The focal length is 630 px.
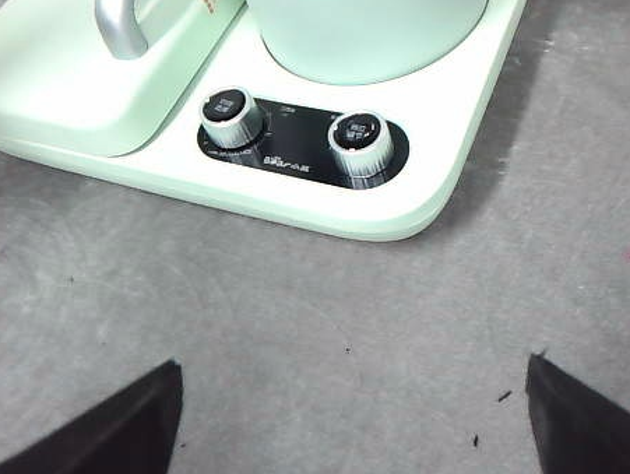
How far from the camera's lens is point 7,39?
1.445 ft

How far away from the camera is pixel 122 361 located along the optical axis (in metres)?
0.387

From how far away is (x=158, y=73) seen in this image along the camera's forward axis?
39.2 centimetres

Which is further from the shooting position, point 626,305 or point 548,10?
point 548,10

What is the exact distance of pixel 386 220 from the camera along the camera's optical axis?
33.0 centimetres

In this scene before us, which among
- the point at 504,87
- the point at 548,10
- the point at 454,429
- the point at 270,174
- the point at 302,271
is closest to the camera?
the point at 454,429

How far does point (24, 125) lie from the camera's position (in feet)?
1.335

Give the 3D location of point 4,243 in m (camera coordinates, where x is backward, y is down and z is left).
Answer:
(-0.463, 0.005, 0.219)

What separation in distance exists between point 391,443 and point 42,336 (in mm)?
233

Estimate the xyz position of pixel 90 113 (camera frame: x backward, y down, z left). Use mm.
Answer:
(-380, -73, 132)

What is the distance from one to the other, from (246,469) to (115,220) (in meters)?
0.205

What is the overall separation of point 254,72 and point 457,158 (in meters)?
0.152

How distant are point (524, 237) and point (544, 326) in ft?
0.186

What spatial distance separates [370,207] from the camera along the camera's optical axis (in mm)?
333

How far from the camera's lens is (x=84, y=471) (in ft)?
0.289

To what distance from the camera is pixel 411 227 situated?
1.108 feet

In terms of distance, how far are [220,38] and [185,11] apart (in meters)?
0.032

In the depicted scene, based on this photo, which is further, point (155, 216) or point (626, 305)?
point (155, 216)

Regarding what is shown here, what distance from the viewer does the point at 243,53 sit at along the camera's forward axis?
423 mm

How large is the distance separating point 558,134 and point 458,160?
0.310ft

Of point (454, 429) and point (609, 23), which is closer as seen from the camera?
point (454, 429)

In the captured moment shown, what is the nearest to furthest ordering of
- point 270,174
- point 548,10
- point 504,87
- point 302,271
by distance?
point 270,174, point 302,271, point 504,87, point 548,10

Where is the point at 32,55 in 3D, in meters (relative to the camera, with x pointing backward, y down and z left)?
(-0.422, -0.118, 0.183)
